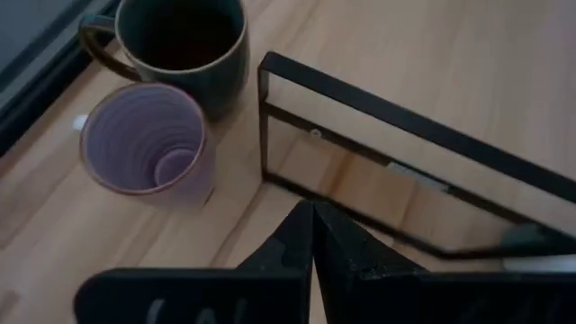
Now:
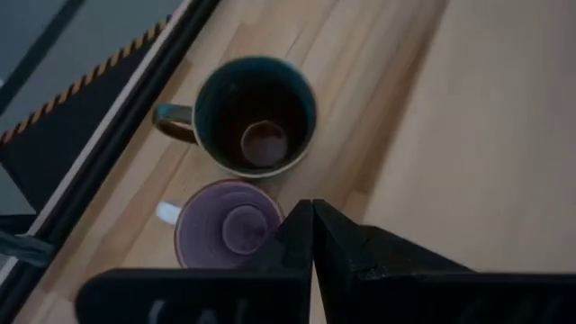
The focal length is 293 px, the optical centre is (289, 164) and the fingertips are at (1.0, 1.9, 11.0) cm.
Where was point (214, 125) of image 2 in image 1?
[143, 36]
